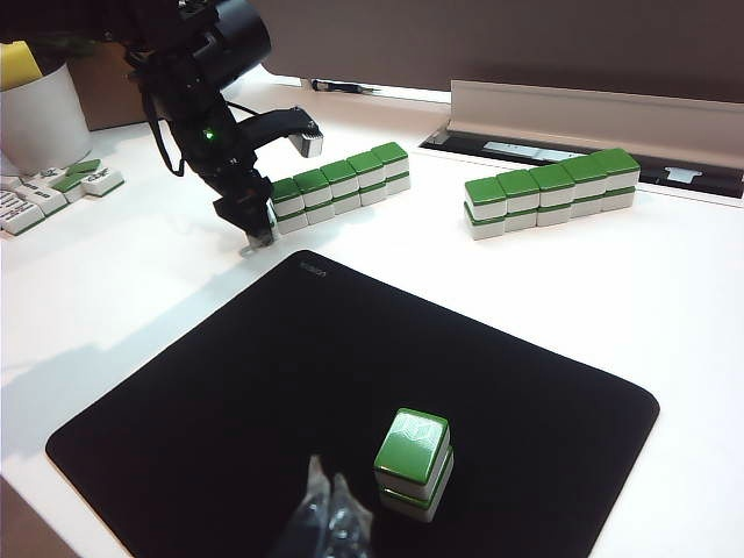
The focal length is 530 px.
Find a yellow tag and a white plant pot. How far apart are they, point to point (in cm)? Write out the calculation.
Yellow tag: at (19, 70), depth ≈ 70.9 cm
White plant pot: at (44, 128), depth ≈ 76.5 cm
Gap across the image ≈ 6.3 cm
Depth gap = 76.5 - 70.9 = 5.6 cm
Total distance = √(gap across the image² + depth gap²) = √(6.3² + 5.6²) = 8.4 cm
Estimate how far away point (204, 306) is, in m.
0.517
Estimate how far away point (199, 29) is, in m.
0.442
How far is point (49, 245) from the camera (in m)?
0.653
